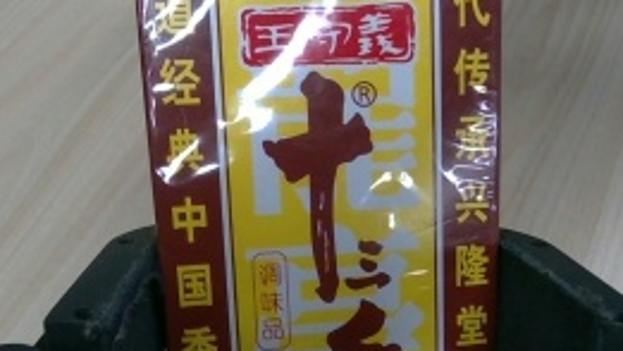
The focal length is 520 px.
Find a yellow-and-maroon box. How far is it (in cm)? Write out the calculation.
Location: (318, 44)
Edges: (156, 196), (497, 196)
Apparent size = 497 - 156 = 341 px
True size ≈ 5.3 cm
Depth = focal length × true size / apparent size = 520 × 5.3 / 341 = 8.1 cm
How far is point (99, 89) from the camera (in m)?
0.219
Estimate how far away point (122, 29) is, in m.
0.236
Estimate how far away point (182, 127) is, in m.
0.077
